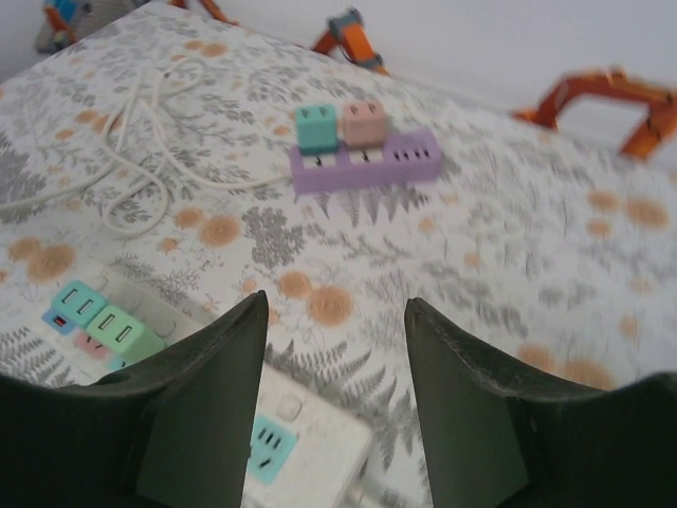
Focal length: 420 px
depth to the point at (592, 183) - 17.4 in.
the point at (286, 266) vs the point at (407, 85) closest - The point at (286, 266).
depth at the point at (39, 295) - 15.7 in.
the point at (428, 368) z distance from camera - 4.2 in.
